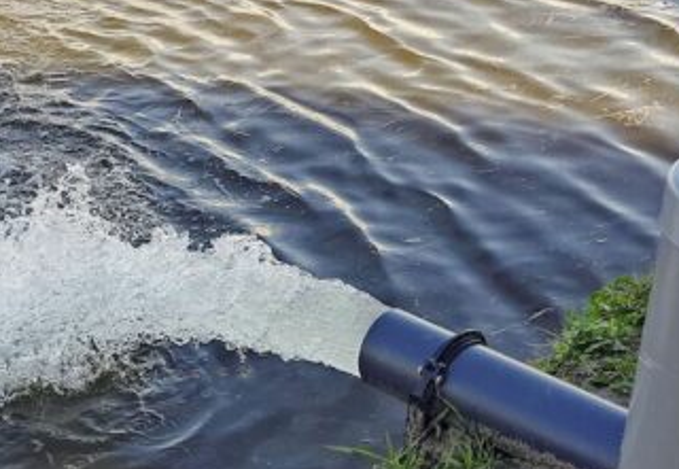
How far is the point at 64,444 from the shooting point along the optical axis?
4.80 meters

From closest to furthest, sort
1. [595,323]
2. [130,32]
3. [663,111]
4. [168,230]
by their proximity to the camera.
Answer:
[595,323] → [168,230] → [663,111] → [130,32]

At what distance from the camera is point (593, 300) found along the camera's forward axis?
5.28m

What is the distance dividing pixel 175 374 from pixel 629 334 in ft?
6.96

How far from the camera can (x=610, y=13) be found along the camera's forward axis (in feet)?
34.9

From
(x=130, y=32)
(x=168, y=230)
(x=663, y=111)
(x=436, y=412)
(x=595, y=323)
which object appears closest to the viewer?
(x=436, y=412)

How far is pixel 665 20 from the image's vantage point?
1044cm

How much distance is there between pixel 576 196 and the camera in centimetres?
709

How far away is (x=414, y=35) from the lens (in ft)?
33.0

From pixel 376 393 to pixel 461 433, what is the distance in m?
1.30

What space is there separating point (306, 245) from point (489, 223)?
3.76 ft

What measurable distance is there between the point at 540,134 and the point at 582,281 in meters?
2.08

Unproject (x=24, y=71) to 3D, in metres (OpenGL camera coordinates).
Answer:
(-2.62, 1.36, -8.98)

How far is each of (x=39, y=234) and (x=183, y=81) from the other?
3045 mm

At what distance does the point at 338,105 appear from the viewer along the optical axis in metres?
8.50

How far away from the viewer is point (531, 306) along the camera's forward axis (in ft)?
19.4

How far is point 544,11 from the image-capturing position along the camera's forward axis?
1072 centimetres

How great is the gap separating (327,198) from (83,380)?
2363mm

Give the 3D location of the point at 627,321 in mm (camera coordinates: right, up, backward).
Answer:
(1261, -379, -4890)

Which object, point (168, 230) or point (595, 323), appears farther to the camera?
point (168, 230)

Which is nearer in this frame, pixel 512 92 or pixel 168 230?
pixel 168 230

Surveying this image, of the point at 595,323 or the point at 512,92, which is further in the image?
the point at 512,92

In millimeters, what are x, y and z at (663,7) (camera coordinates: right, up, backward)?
(3174, 2235, -10822)
